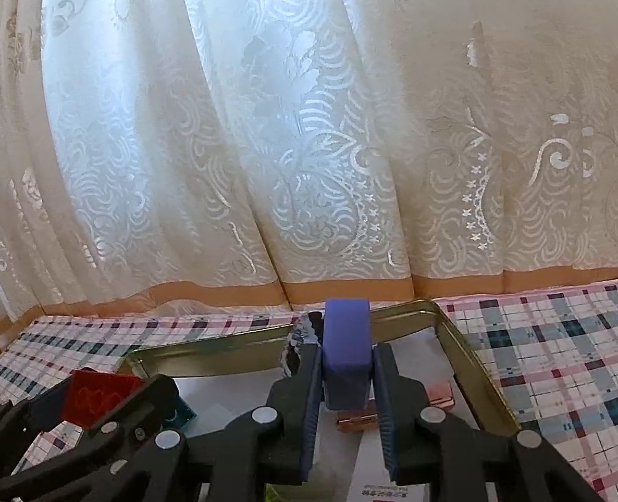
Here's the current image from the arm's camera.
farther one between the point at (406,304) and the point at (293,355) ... point at (406,304)
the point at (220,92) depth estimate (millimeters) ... 286
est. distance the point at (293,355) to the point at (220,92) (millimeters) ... 255
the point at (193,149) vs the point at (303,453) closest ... point at (303,453)
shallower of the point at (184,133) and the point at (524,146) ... point at (524,146)
